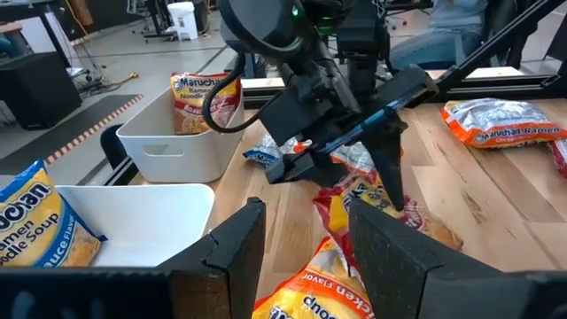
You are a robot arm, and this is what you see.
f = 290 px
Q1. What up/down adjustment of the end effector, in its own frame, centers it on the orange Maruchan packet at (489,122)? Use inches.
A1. 1.2 down

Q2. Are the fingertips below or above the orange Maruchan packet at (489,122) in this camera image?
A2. below

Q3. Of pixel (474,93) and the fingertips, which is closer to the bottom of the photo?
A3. the fingertips

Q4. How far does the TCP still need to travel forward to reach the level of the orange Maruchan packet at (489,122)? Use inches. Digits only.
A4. 11.9

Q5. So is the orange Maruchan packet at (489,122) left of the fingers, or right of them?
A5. right

